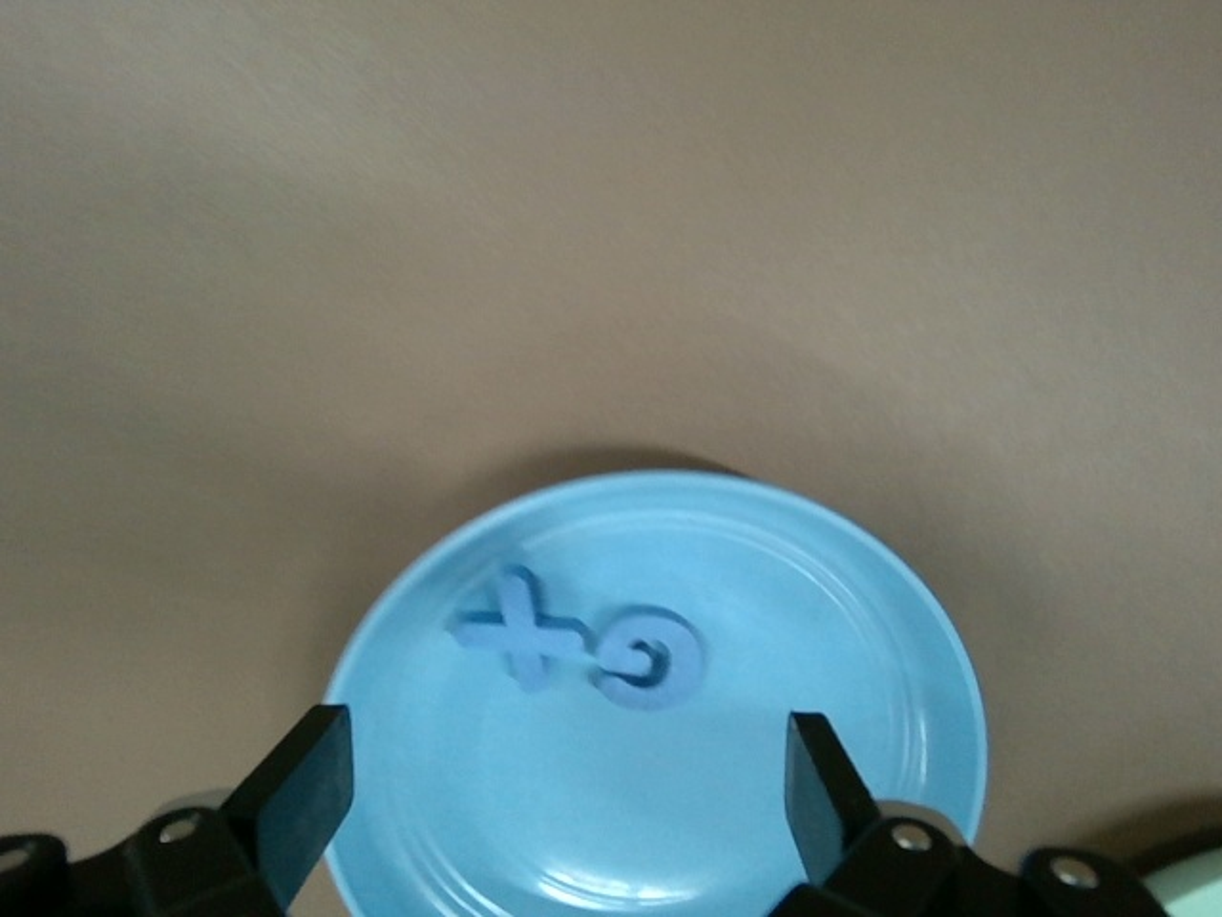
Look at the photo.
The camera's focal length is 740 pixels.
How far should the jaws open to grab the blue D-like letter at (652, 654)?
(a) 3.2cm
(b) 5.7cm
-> a
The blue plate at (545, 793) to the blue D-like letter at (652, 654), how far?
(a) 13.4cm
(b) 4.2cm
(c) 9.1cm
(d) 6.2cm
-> d
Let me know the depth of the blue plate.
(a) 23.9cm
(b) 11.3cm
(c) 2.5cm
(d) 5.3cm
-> a
